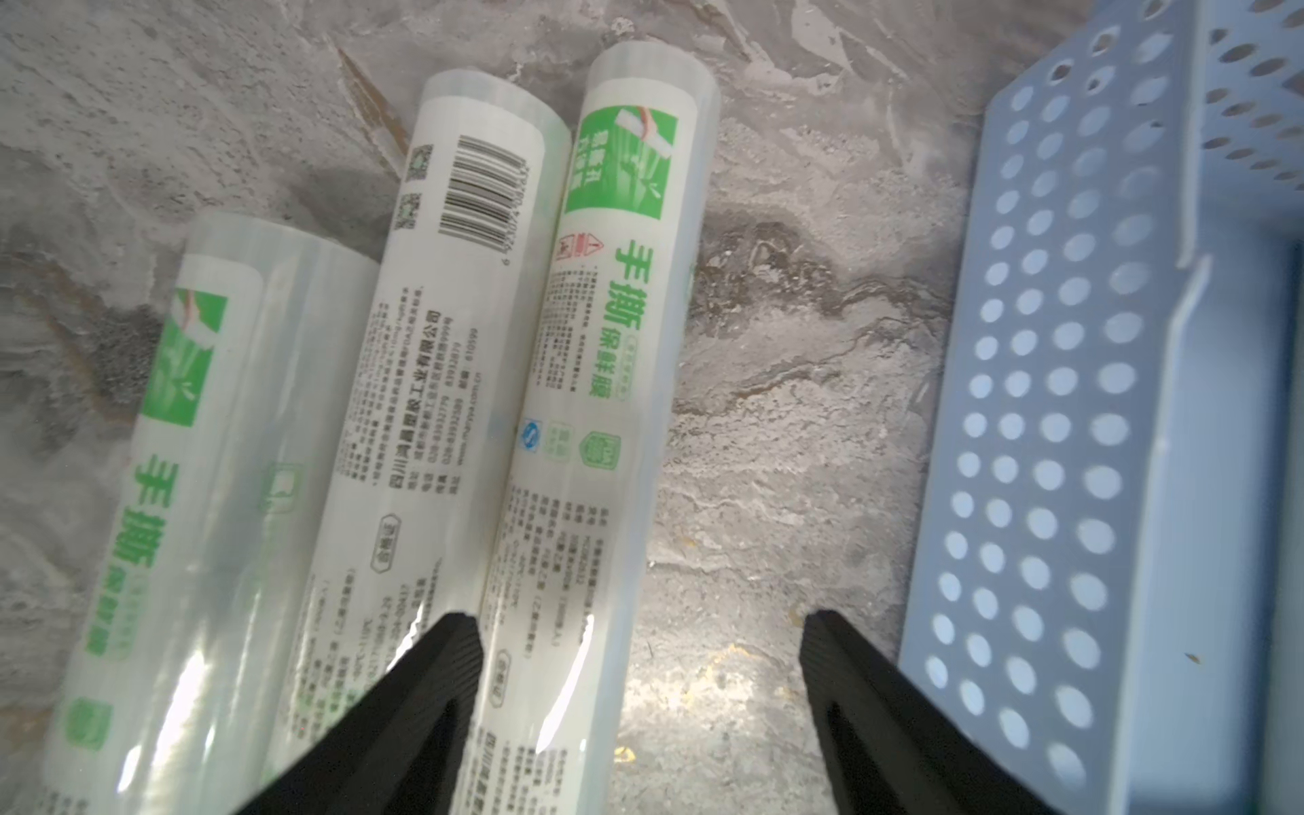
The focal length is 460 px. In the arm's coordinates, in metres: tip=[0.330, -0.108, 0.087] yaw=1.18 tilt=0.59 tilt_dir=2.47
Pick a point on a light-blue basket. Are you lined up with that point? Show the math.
Light-blue basket: pixel (1089, 618)
Where the gripper would land: (623, 591)
Gap right in the image ≈ 0.128 m
Gap up in the image ≈ -0.008 m
Image right, in the arm's axes = (cos(yaw), sin(yaw)) = (cos(1.18), sin(1.18)) = (0.381, 0.925)
Image up, in the arm's axes = (-sin(yaw), cos(yaw)) = (-0.925, 0.381)
Move = gap right × image right + gap up × image up = 0.128 × (0.381, 0.925) + (-0.008) × (-0.925, 0.381) = (0.056, 0.115) m
Goal = tip + move = (0.330, -0.108) + (0.056, 0.115) = (0.386, 0.007) m
Length of the move = √(0.056² + 0.115²) = 0.128 m
Lined up (within 0.02 m)? 0.128 ≥ 0.02, so no
